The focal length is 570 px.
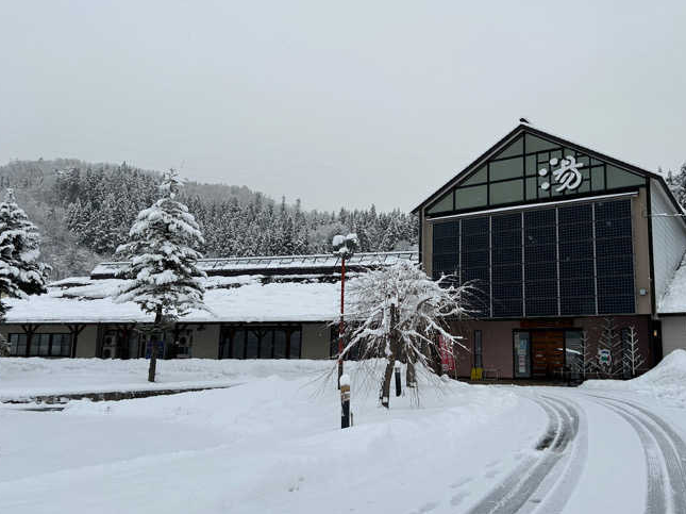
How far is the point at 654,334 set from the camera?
29326 millimetres

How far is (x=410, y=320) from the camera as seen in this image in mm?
18066

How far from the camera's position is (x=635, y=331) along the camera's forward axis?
29830 millimetres

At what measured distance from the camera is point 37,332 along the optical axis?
43.1 meters

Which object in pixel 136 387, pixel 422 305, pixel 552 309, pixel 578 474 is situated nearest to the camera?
pixel 578 474

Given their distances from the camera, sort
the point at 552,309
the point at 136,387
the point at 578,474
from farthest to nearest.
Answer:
the point at 552,309, the point at 136,387, the point at 578,474

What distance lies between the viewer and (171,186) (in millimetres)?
29871

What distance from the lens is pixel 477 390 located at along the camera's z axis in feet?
70.9

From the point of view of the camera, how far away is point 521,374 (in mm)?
33160

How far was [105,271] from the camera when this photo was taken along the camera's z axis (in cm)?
5012

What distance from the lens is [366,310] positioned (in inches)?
740

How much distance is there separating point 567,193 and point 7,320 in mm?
37068

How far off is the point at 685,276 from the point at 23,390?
3482cm

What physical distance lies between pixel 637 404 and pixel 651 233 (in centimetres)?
1450

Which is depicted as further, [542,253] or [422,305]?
[542,253]

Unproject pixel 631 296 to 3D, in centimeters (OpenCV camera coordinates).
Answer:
(1494, 204, 2885)

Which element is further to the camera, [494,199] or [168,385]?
[494,199]

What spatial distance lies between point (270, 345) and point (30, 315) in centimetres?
1712

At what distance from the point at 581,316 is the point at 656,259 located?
4.87 meters

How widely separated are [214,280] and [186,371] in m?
11.7

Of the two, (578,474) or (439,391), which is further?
(439,391)

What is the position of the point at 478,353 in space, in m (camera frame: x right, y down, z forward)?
(8.27, 5.92, 34.40)

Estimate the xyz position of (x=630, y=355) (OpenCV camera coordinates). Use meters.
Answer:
(15.27, 5.26, 29.55)
